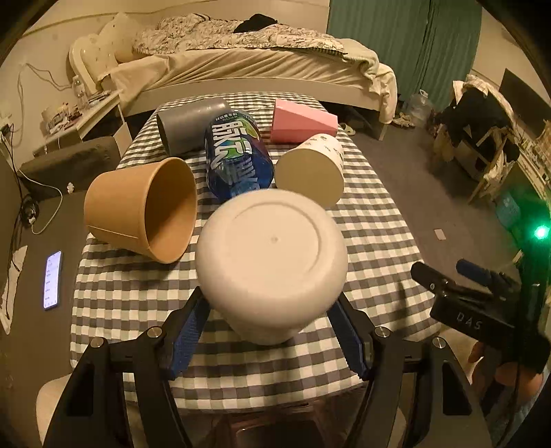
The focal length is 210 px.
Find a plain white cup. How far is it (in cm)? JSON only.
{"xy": [271, 262], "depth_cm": 8.1}
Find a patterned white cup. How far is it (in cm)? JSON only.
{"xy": [313, 169], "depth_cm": 19.1}
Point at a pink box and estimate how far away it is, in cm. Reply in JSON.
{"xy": [299, 121], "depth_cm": 26.3}
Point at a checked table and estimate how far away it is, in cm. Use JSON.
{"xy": [375, 241], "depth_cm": 21.0}
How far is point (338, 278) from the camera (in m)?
0.083
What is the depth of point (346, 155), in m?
0.298
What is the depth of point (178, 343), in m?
0.070
